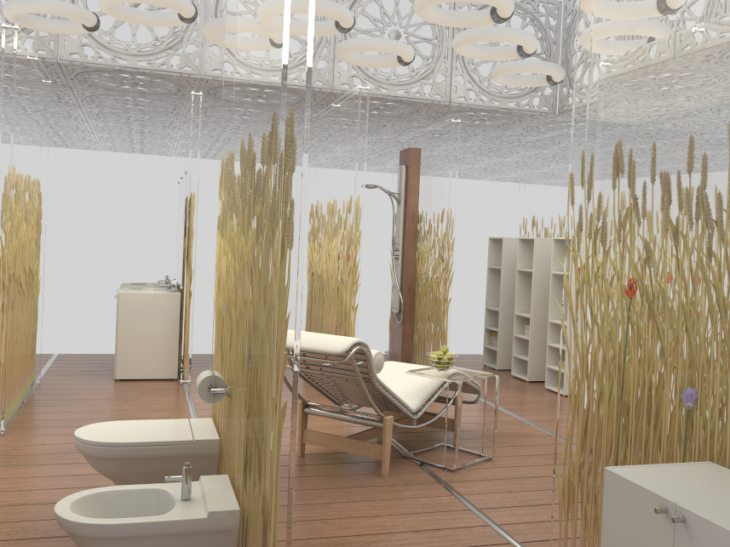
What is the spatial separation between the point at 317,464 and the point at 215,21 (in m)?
3.69

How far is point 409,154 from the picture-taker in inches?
322

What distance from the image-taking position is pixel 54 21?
252 inches

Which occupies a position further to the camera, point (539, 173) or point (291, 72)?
point (539, 173)

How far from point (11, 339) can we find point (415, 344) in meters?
4.30

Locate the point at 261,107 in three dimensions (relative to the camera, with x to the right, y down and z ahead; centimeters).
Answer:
(-34, -55, 250)

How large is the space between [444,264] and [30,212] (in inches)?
149

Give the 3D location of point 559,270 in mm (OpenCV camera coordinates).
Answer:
(1876, -33, 7257)

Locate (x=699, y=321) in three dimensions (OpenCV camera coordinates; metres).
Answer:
(1.01, 0.15, 2.26)

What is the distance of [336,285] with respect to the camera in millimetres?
6542

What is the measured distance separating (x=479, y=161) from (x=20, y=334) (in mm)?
8573

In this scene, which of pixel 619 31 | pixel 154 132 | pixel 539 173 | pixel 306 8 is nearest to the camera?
pixel 306 8

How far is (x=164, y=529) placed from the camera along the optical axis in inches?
101

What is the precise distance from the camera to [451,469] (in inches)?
175

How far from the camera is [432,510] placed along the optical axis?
3789mm

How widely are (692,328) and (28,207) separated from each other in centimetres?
477

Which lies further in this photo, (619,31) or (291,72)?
(619,31)

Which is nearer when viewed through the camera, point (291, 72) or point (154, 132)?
point (291, 72)

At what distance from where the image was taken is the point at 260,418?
2306mm

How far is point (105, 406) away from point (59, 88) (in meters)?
3.78

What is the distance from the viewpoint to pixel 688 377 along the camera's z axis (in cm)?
230

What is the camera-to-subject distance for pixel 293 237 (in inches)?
88.0

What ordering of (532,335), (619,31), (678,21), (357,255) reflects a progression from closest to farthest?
(678,21)
(619,31)
(357,255)
(532,335)
